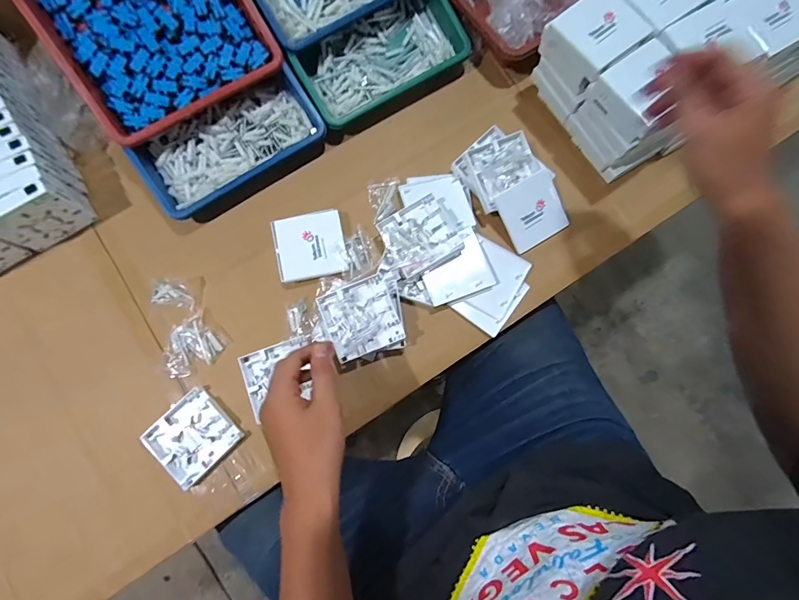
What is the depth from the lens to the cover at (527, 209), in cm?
52.3
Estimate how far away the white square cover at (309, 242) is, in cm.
51.6
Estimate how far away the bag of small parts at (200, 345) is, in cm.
50.6
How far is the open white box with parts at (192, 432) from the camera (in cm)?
48.3
